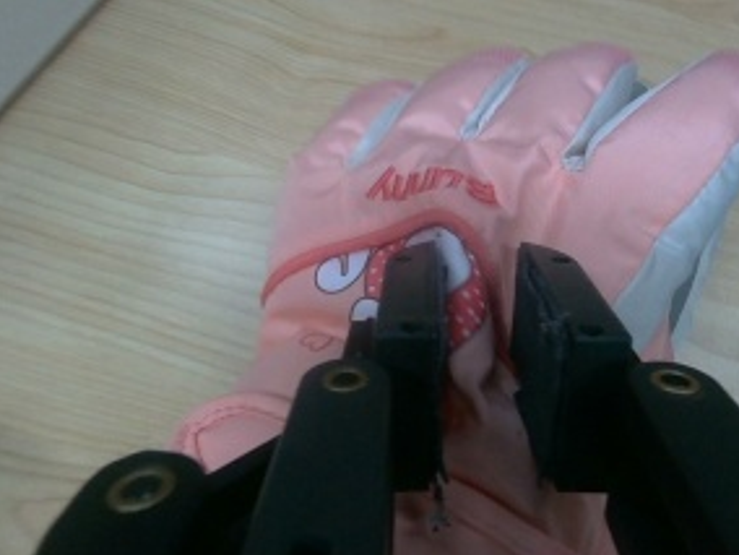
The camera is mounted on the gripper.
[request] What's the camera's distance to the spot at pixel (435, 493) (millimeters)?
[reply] 89 mm
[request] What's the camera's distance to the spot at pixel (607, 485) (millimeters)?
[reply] 79 mm
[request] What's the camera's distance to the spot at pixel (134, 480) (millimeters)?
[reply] 60 mm
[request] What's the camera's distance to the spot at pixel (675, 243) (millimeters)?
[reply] 113 mm
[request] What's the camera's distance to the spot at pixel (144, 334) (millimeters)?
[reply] 191 mm
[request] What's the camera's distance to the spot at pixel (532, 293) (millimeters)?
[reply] 91 mm
